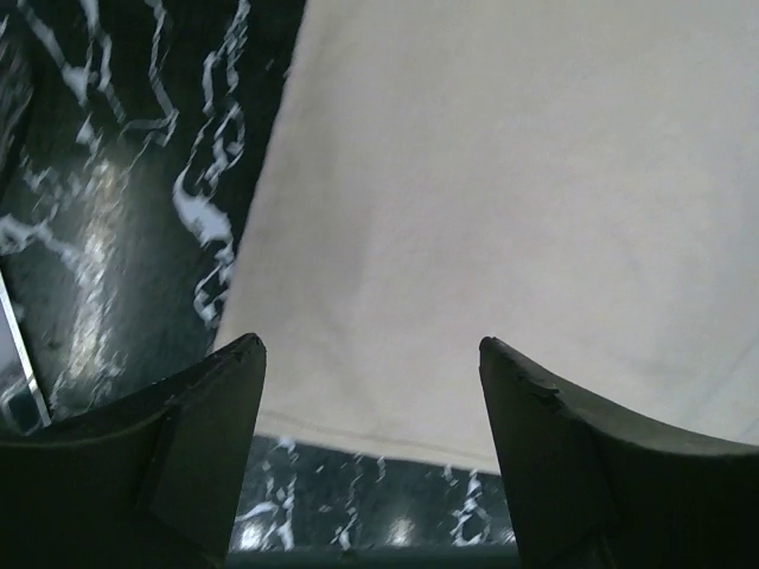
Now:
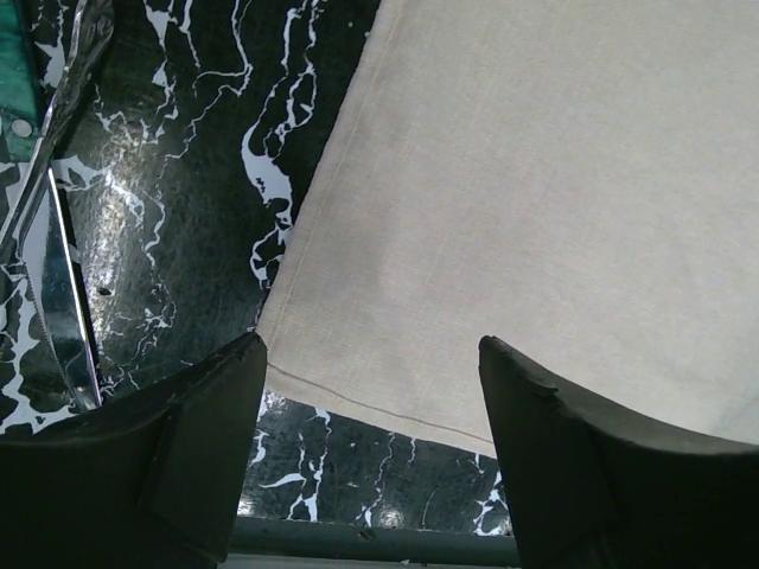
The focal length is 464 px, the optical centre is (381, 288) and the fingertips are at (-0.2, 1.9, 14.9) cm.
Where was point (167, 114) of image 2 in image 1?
[97, 167]
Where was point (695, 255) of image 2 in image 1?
[642, 250]
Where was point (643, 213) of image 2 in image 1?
[585, 216]
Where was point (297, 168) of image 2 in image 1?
[233, 206]
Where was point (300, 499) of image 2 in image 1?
[274, 528]
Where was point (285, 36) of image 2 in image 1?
[204, 83]
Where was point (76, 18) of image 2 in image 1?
out of view
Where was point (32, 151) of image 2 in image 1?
out of view
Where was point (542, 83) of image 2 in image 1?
[468, 101]
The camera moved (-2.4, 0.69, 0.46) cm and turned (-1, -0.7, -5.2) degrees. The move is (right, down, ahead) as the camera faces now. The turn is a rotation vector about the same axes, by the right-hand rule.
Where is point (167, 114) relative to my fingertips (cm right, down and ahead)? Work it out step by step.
Same point in image 1: (97, 167)
Lens distortion: small
With the camera's turn undone = (97, 167) rotated by (1, 0.7, 5.2) degrees = (116, 134)
Parallax in x = 116 - 167 = -51 px
Pixels from centre = 116 - 381 = -265 px
Depth = (focal length · move right - pixels from centre · move ahead) / parallax = (464 · (-2.4) - (-265) · 0.46) / (-51) = (-1113.6 - (-121.9)) / (-51) = -991.7 / (-51) = 19.4 cm
Right of the camera = (x - centre x) · depth / focal length = (167 - 381) · 19.4 / 464 = -8.9 cm
Down from the camera = (y - centre y) · depth / focal length = (114 - 288) · 19.4 / 464 = -7.3 cm
Offset = (right, down, depth) - fingertips = (-8.9, -7.3, 19.4) - (-0.2, 1.9, 14.9) = (-8.7, -9.2, 4.5) cm
Between the fingers? no
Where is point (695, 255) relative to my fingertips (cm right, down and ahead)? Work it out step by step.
Same point in image 1: (642, 250)
Lens distortion: small
With the camera's turn undone = (642, 250) rotated by (1, 0.7, 5.2) degrees = (653, 266)
Parallax in x = 653 - 695 = -42 px
Pixels from centre = 653 - 381 = 272 px
Depth = (focal length · move right - pixels from centre · move ahead) / parallax = (464 · (-2.4) - 272 · 0.46) / (-42) = (-1113.6 - 125.12) / (-42) = -1238.72 / (-42) = 29.5 cm
Right of the camera ≈ 20.3 cm
Down from the camera ≈ -2.2 cm
Offset = (right, down, depth) - fingertips = (20.3, -2.2, 29.5) - (-0.2, 1.9, 14.9) = (20.5, -4.1, 14.6) cm
Between the fingers? no
